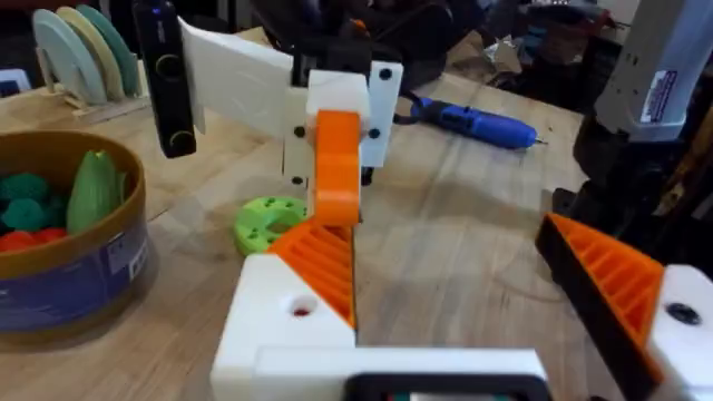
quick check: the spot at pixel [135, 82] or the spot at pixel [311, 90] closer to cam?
The spot at pixel [311, 90]
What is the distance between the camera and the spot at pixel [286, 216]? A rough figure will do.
41 cm
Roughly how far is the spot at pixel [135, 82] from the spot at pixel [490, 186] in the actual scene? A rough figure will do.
50 cm
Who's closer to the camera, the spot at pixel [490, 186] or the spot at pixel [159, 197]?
The spot at pixel [159, 197]
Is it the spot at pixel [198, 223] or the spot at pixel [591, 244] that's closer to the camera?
The spot at pixel [591, 244]
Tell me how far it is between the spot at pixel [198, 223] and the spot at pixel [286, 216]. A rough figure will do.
9 cm
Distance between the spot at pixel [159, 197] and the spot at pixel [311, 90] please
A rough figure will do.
29 cm
